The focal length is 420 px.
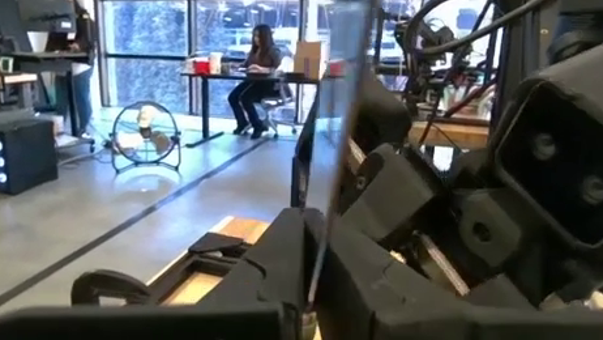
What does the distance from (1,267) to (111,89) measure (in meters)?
3.553

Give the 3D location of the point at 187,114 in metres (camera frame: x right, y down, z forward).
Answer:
(-1.340, -0.649, 4.850)

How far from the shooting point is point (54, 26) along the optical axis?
3592 millimetres

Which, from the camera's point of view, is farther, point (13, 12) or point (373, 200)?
point (13, 12)

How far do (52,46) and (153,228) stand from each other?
7.441 ft

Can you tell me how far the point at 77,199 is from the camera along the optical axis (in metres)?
2.982

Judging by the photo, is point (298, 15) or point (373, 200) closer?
point (373, 200)

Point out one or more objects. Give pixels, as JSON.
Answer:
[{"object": "green-handled utensil", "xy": [337, 110]}]

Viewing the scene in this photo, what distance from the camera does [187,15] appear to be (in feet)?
15.734

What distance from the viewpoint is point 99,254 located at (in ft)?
7.459

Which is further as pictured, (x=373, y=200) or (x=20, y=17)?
(x=20, y=17)

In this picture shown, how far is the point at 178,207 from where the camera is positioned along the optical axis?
2.932 m

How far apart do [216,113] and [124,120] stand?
1.068m

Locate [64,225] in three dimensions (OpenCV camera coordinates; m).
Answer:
(-1.503, 0.353, 2.582)

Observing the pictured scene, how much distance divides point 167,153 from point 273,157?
1010 millimetres

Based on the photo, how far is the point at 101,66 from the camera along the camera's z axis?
5.125m

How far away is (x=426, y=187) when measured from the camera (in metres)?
0.154

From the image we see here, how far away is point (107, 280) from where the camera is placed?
1.550 ft
